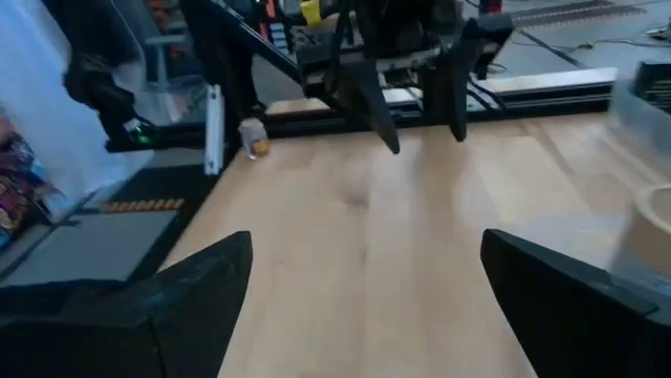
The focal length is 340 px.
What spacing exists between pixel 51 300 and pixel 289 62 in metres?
0.428

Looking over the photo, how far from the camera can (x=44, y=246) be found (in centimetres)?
190.2

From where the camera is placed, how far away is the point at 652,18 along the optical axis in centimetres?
333.6

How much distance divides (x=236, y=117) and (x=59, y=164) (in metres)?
2.161

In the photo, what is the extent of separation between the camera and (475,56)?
0.276m

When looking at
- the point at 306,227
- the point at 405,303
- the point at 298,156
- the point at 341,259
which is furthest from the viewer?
the point at 298,156

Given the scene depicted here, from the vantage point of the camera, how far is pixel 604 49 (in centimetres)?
294.5

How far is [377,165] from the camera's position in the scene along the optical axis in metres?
0.491

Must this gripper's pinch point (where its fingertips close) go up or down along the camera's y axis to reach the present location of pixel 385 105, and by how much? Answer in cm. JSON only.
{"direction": "up", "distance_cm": 8.5}

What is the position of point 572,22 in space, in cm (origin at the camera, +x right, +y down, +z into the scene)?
(252.0, -176.9, 357.5)

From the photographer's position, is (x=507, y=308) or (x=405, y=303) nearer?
(x=507, y=308)

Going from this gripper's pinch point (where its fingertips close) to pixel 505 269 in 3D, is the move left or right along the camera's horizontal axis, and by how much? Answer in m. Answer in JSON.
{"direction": "right", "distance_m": 0.038}

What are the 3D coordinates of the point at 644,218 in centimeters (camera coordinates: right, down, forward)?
(17.0, 1.6, 18.5)

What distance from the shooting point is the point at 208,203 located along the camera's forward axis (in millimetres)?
479

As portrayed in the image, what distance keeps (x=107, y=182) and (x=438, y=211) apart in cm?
264.3

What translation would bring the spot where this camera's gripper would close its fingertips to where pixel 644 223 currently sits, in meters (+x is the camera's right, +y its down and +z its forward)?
(0.159, -0.001, 0.076)

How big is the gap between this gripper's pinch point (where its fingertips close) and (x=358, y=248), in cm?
25.6

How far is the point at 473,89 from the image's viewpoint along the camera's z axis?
59.1 centimetres

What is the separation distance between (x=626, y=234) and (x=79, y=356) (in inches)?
10.17

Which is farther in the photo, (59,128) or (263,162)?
(59,128)

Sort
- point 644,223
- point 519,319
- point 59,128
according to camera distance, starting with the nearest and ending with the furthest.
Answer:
point 519,319 → point 644,223 → point 59,128

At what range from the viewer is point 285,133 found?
0.612 metres

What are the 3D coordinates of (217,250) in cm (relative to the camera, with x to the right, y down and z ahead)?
(-3.0, 1.5, 8.8)

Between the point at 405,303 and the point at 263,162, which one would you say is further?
the point at 263,162

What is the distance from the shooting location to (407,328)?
0.911ft

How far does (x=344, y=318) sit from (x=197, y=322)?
0.784 feet

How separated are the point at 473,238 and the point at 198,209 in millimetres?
352
